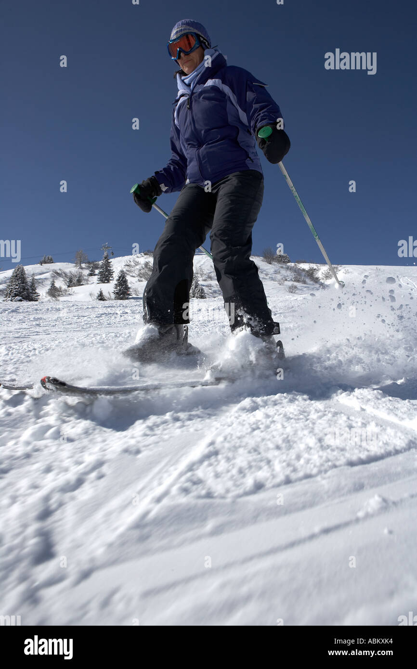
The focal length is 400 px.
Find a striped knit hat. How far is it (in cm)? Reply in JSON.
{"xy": [190, 29], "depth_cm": 233.2}
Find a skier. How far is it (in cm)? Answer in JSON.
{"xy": [210, 193], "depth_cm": 235.4}
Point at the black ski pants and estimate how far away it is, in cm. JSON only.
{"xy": [225, 251], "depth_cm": 203.3}
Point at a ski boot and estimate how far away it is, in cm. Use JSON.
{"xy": [160, 343], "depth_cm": 203.6}
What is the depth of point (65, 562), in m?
0.866
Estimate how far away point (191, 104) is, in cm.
231.1
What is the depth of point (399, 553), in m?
0.871
